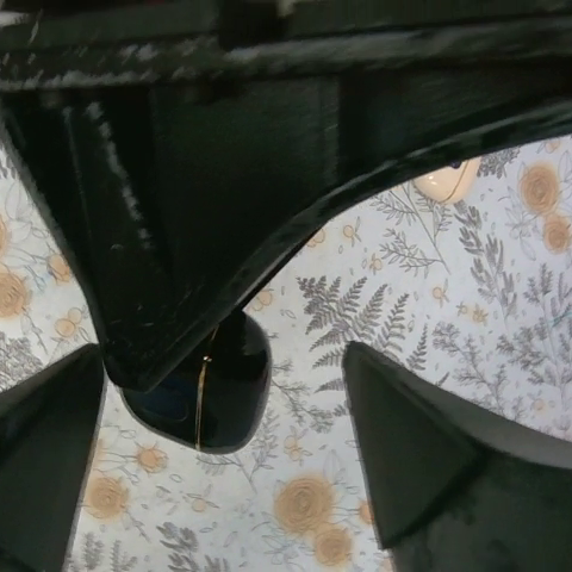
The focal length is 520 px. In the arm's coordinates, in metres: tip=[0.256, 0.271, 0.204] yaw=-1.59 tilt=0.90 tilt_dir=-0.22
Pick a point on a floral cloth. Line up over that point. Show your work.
Floral cloth: pixel (539, 291)
Spot straight below the gripper: (223, 355)
Error right in the picture ≈ 0.314 m
Error up in the picture ≈ 0.017 m
Picture right, in the arm's axes = (cos(yaw), sin(yaw)) = (cos(-1.59), sin(-1.59)) = (-0.019, -1.000)
Picture up, in the arm's axes = (-sin(yaw), cos(yaw)) = (1.000, -0.019)
Move = error right × picture right + error up × picture up = 0.314 × (-0.019, -1.000) + 0.017 × (1.000, -0.019) = (0.011, -0.314) m
New position = tip + move = (0.256, 0.271) + (0.011, -0.314) = (0.267, -0.043) m
Distance to move = √(0.011² + (-0.314)²) = 0.314 m
Lined up to begin with (within 0.02 m)? 0.314 ≥ 0.02, so no
